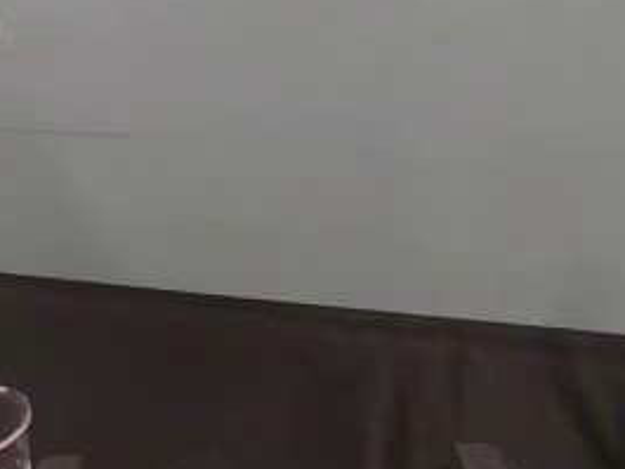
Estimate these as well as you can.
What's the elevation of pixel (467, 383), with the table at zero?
It's 0 mm up.

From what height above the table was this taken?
The camera is at 251 mm.

